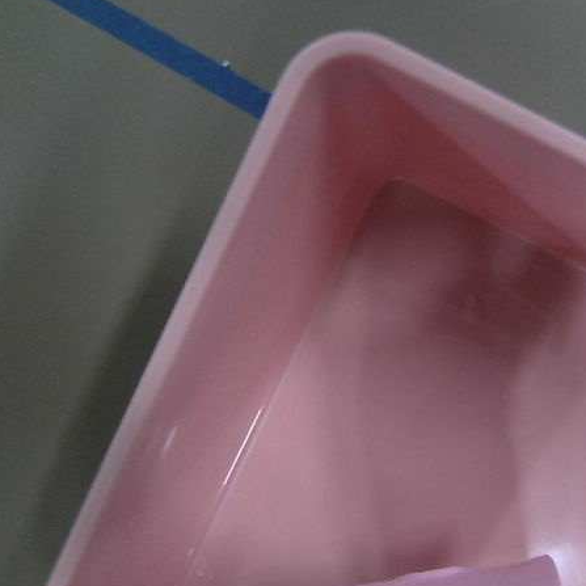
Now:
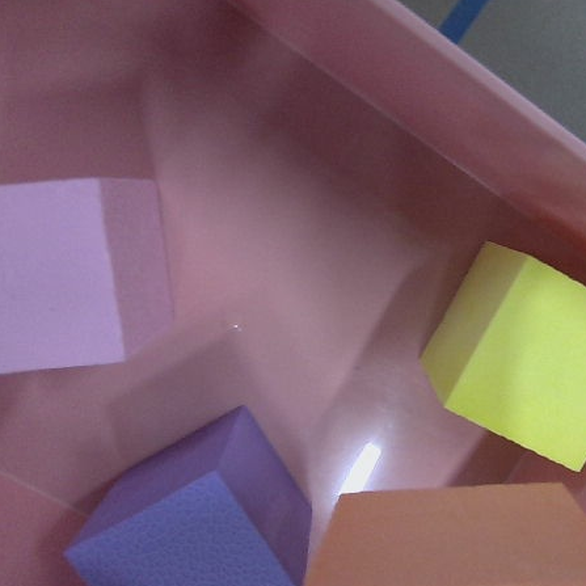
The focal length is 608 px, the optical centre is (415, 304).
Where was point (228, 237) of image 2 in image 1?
out of view
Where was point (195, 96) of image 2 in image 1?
[564, 384]
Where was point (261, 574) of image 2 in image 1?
out of view
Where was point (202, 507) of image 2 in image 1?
out of view
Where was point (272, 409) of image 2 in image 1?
out of view
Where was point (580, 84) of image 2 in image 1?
out of view
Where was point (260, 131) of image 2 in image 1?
out of view
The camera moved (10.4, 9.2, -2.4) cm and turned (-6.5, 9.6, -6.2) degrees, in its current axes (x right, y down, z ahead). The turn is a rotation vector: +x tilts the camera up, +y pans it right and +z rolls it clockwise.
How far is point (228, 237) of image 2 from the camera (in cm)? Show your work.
Match in image 1: out of view, so can't triangulate
Estimated depth ~ 26.1 cm
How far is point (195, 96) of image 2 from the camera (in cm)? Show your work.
Match in image 1: (564, 384)
Lens distortion: small
Without the rotation = (564, 384) rotated by (6.5, -9.6, 6.2) degrees = (453, 323)
Shift in x = 453 - 195 = 258 px
Pixels from centre = 453 - 415 = 38 px
Depth = (focal length * move right - pixels from centre * move ahead) / shift = (608 * 10.4 - 38 * (-2.4)) / 258 = (6323.2 - (-91.2)) / 258 = 6414.4 / 258 = 24.9 cm
